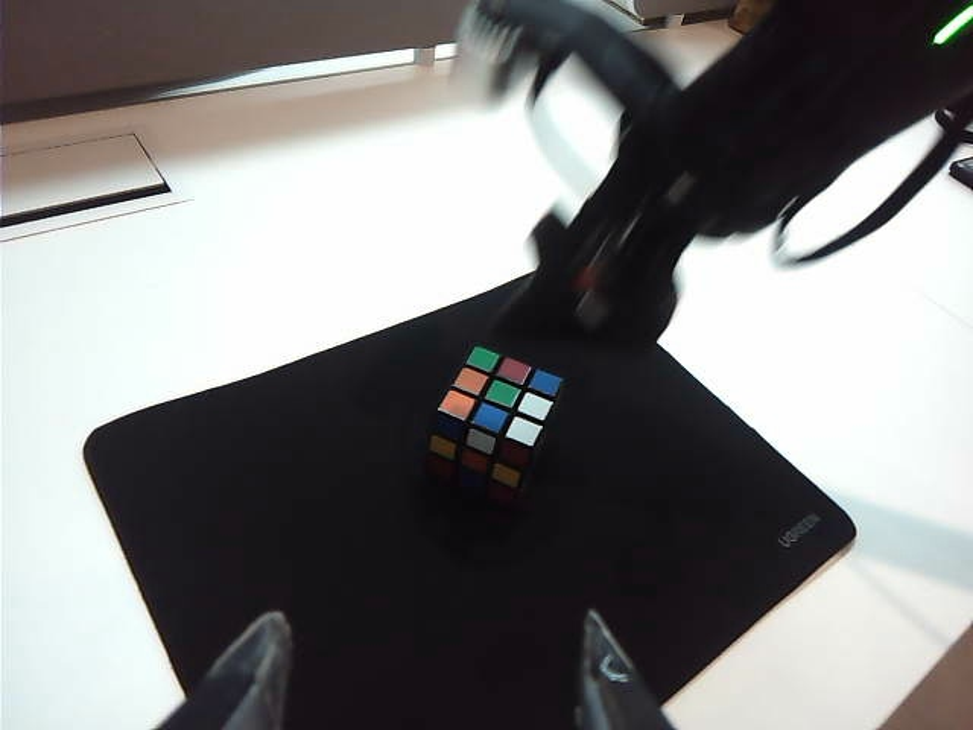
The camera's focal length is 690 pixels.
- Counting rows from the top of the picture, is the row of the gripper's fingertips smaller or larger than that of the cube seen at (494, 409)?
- Larger.
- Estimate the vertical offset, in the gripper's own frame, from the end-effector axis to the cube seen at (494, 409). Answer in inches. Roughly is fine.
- Down: 5 in.
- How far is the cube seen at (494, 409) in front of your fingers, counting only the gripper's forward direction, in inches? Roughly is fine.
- 10 in.
